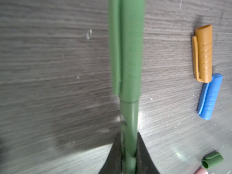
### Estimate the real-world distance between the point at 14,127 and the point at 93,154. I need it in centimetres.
6.1 centimetres

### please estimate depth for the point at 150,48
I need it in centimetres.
7.9 centimetres

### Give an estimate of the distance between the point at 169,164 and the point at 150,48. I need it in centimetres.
16.4 centimetres

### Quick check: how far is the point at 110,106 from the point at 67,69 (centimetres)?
4.3 centimetres

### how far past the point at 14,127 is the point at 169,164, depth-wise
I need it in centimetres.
7.2 centimetres

